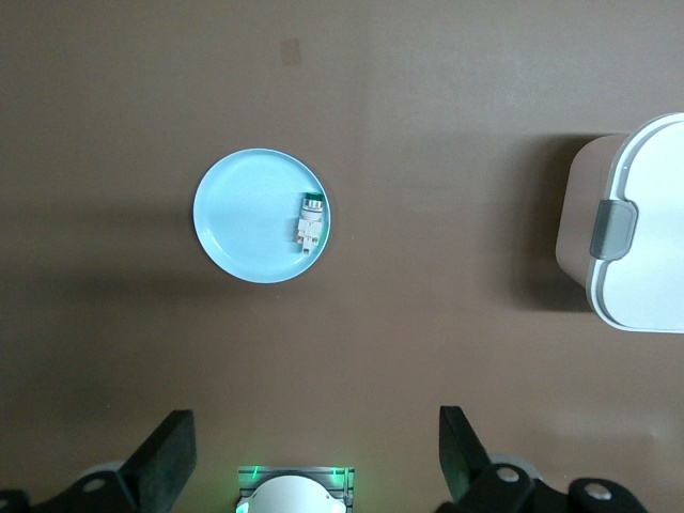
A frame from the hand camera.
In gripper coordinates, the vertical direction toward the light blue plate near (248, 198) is up.
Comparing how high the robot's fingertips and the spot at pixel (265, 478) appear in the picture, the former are higher.
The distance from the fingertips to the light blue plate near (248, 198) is 446 mm.
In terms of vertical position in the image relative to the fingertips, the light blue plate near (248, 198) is further up.
